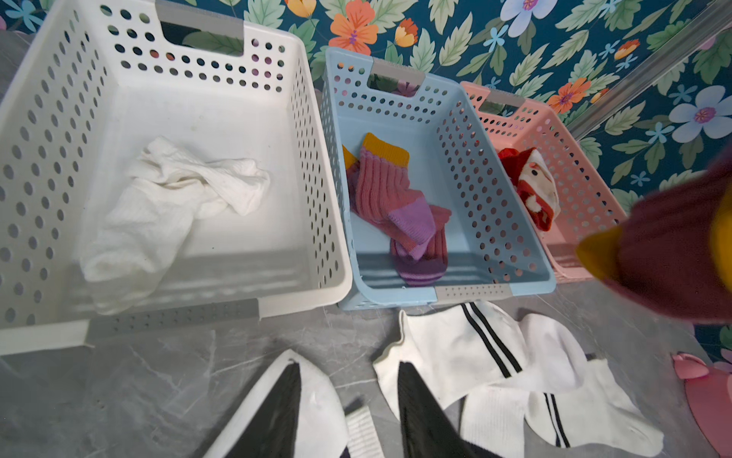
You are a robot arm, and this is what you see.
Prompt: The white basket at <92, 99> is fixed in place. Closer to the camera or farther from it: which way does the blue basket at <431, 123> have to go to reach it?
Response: closer

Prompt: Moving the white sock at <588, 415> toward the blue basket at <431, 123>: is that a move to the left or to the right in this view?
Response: left

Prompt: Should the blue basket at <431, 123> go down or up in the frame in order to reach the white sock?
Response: down

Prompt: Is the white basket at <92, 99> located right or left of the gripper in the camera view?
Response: left

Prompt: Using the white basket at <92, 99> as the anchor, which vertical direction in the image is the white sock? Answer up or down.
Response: down

